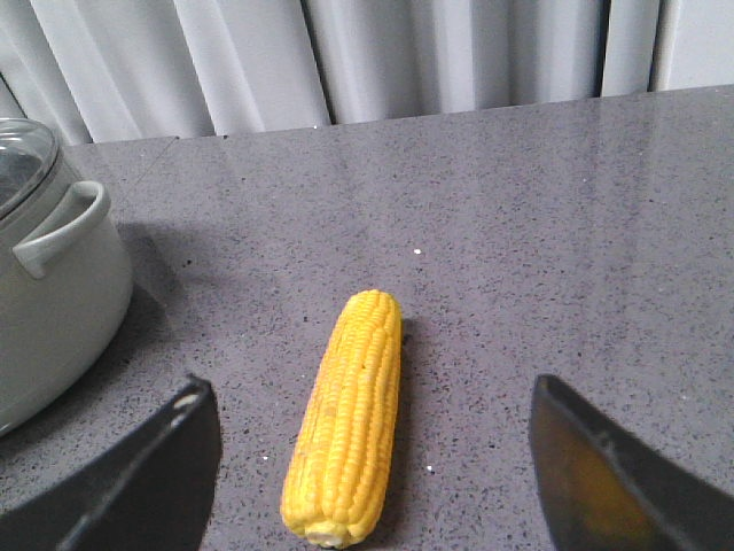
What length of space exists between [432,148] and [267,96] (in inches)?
8.59

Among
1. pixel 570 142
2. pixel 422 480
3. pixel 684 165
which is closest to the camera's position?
pixel 422 480

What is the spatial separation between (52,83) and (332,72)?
363mm

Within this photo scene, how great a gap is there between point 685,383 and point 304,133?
18.81 inches

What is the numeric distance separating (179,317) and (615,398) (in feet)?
1.042

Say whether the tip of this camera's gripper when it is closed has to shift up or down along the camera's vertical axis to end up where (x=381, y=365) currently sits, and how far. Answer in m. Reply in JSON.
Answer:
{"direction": "down", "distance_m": 0.026}

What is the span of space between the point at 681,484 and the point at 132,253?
0.529 metres

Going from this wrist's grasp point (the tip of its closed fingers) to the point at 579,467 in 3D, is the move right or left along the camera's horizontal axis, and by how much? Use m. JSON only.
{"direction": "right", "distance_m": 0.033}

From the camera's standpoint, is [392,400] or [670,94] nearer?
[392,400]

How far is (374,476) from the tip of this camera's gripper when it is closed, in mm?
170

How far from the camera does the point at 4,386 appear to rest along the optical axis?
0.347m

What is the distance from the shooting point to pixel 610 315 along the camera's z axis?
370 millimetres

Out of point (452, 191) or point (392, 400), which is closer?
point (392, 400)

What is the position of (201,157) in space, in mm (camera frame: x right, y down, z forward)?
(-199, -124, 659)

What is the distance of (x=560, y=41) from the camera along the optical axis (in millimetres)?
598

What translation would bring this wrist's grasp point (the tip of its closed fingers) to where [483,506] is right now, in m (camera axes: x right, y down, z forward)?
(0.056, 0.092, 0.171)

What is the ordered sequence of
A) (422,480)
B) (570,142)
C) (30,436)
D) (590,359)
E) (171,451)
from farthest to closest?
(570,142), (30,436), (590,359), (422,480), (171,451)

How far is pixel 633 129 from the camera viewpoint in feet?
1.772

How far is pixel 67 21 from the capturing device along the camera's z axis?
2.112ft

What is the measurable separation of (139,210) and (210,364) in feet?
0.859

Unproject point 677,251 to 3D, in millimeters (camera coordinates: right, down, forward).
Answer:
(218, -8, 403)

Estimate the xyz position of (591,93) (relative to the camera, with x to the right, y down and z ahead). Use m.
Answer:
(0.245, -0.189, 0.630)

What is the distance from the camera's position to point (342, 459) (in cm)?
27.0

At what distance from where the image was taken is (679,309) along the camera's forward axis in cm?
36.3

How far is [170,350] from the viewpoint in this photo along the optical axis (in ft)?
1.371

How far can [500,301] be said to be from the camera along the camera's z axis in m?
0.396

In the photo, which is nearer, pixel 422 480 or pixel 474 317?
pixel 422 480
